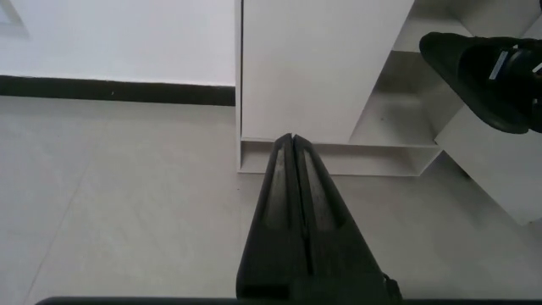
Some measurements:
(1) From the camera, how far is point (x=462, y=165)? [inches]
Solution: 19.9 in
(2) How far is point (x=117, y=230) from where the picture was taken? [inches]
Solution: 20.3 in
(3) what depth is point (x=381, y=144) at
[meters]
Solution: 0.549 m
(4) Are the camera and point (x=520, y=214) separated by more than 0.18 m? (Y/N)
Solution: Y
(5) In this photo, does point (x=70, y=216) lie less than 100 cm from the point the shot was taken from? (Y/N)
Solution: Y
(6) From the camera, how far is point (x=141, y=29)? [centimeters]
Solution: 57.9 cm
